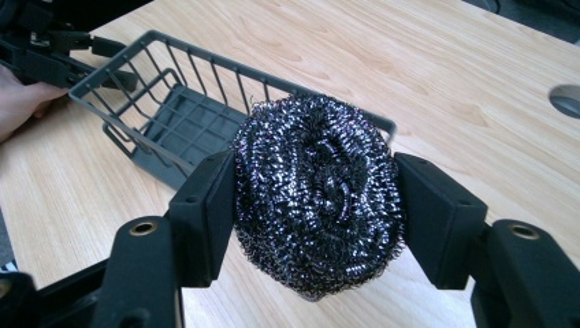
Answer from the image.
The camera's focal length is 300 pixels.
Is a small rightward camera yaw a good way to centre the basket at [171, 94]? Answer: No
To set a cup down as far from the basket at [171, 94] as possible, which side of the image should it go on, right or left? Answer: Right
